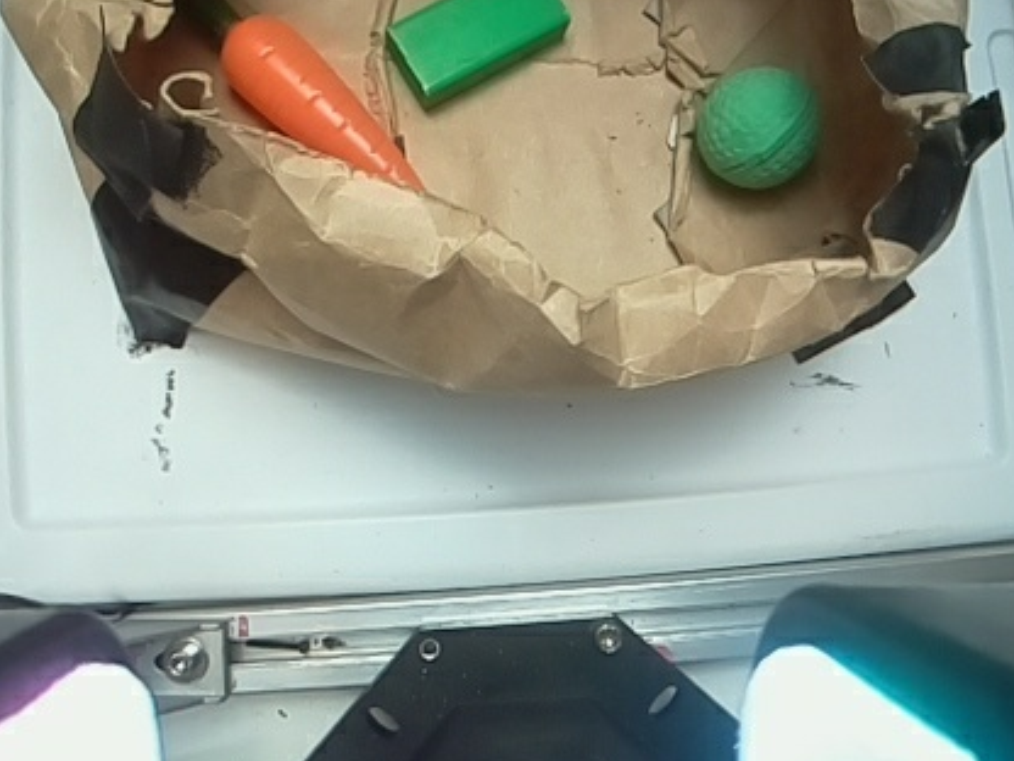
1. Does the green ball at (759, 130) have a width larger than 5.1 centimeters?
No
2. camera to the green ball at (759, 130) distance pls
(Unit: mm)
Approx. 265 millimeters
